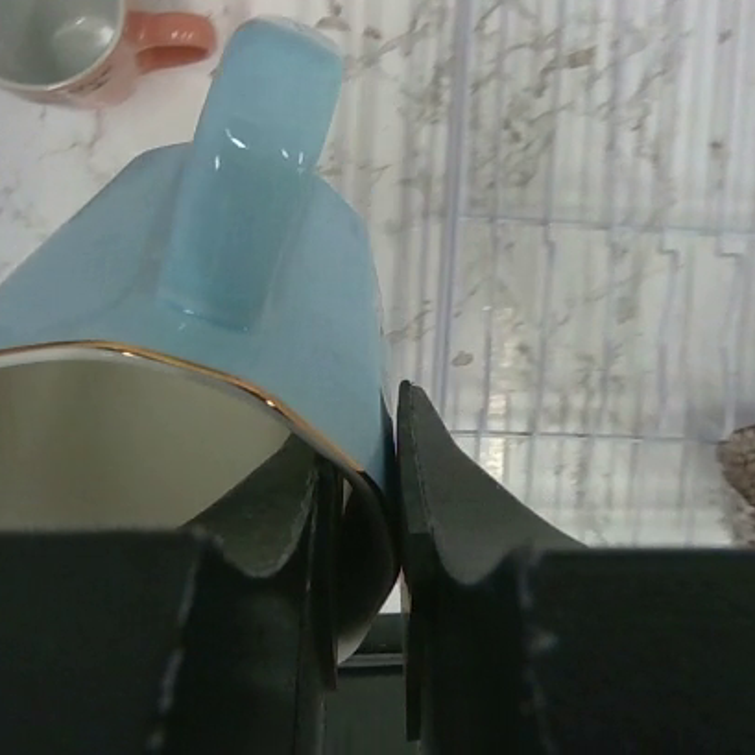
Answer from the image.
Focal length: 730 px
**Question:** Which object lies further away from the lens, the light blue cup or the handle near (172, 39)? Tell me briefly.
**Answer:** The handle, it's more distant.

**Question:** In the real world, how wide is the handle near (172, 39)? Tell me briefly.
**Answer:** 3.3 cm or so.

